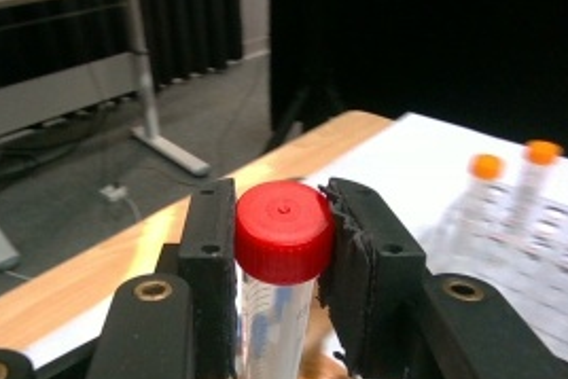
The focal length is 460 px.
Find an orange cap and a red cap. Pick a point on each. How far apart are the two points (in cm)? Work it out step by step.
Orange cap: at (486, 166), depth ≈ 33.8 cm
Red cap: at (285, 223), depth ≈ 8.5 cm
Gap across the image ≈ 17.8 cm
Depth gap = 33.8 − 8.5 = 25.3 cm
Total distance = √(gap across the image² + depth gap²) = √(17.8² + 25.3²) = 30.9 cm
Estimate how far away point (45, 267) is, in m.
1.378
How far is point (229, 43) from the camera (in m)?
2.645
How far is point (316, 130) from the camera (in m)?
0.698
